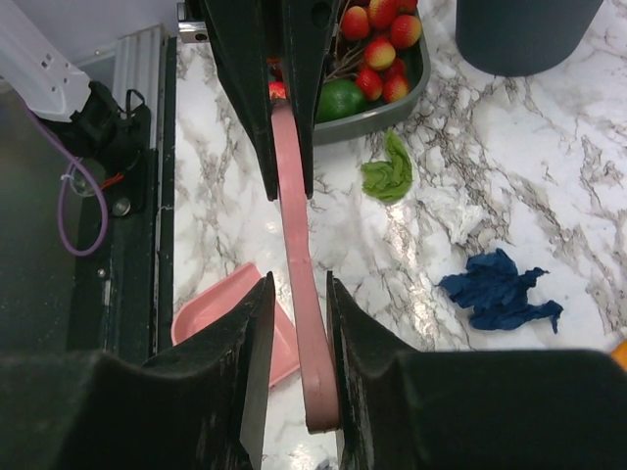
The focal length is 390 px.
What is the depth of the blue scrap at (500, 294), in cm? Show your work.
Real span ≈ 8.5 cm
Edges: (499, 329), (503, 249)
Apparent span = √((503 - 499)² + (329 - 249)²) = 80 px
Depth = focal length · real span / apparent span = 390 · 8.5 / 80 = 41.4 cm
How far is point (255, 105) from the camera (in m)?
0.159
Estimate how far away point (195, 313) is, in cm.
47.8
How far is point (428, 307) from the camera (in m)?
0.422
